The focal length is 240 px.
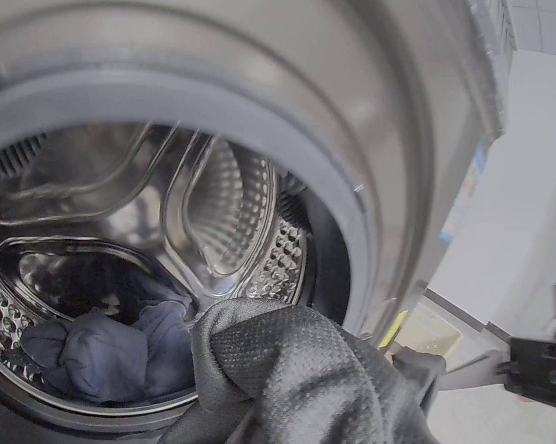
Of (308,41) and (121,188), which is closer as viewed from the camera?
(308,41)

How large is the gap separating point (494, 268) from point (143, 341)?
2.53 m

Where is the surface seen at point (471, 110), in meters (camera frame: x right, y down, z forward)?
(0.158, -0.099, 0.156)

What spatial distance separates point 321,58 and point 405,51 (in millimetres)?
51

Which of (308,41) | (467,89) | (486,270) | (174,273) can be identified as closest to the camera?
(308,41)

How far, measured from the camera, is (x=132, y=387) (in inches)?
9.58

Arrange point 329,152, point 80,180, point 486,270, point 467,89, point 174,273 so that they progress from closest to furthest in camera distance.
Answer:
point 329,152
point 467,89
point 80,180
point 174,273
point 486,270

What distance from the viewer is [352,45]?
0.311 feet

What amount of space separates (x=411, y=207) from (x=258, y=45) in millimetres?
150

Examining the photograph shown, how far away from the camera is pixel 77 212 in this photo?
0.29m

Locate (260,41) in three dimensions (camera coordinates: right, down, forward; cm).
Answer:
(-0.8, -6.8, 8.0)

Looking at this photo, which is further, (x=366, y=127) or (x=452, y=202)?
(x=452, y=202)

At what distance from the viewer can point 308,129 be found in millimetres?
100

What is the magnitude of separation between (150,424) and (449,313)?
2.48 metres

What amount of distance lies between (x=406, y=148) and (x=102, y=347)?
0.39 m

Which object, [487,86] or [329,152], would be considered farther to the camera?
[487,86]

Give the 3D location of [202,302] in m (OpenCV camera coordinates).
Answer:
(-0.157, 0.162, 0.463)

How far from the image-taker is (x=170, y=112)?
0.226ft

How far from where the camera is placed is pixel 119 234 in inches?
13.13

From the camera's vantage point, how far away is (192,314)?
461 mm

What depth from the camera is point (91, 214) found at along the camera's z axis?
29.7 cm

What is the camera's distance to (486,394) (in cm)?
76.5

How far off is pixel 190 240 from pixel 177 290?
0.12 m
